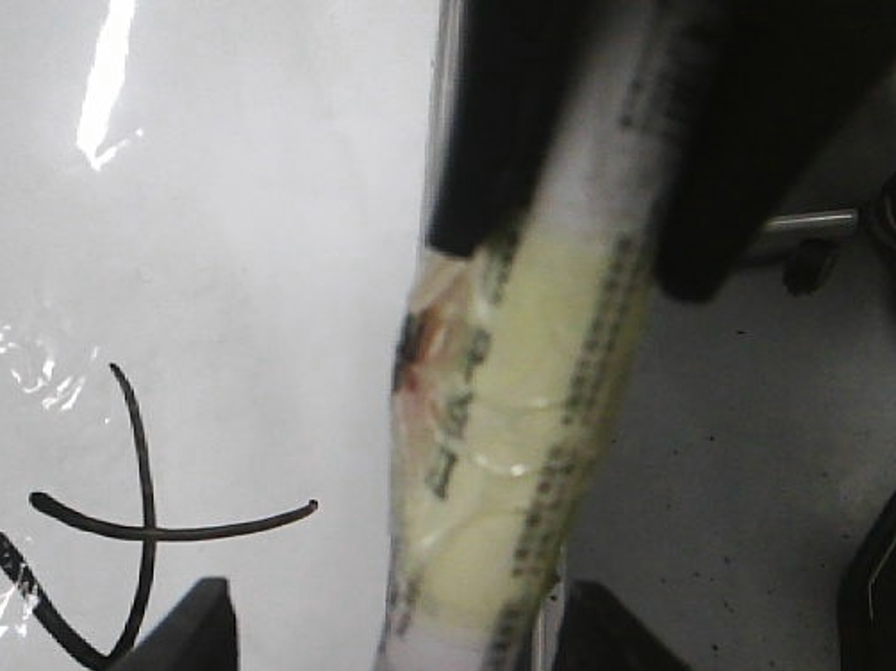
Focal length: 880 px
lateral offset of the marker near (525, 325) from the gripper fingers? 0.5 in right, approximately.
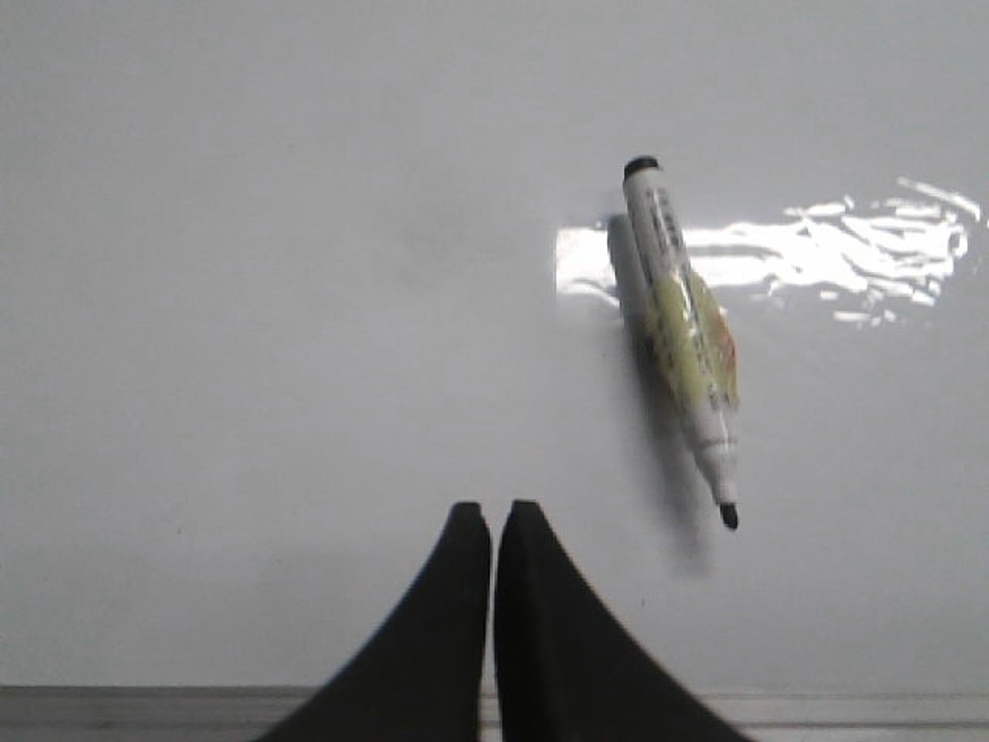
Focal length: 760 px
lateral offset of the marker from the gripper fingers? 2.6 in right, approximately.
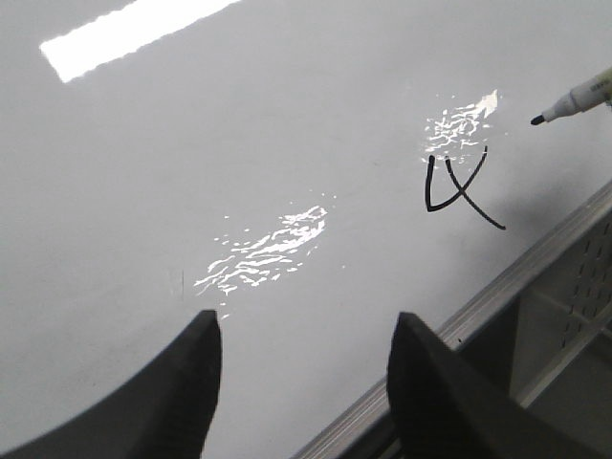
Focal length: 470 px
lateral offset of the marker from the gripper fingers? 6.2 in right, approximately.
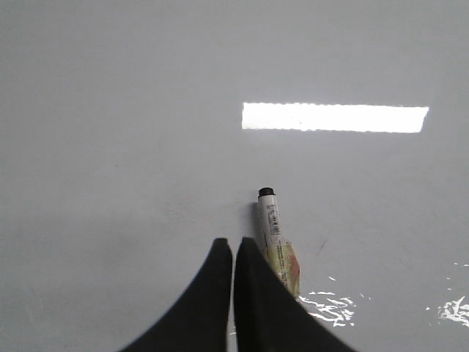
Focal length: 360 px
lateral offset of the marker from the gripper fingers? 1.5 in right, approximately.
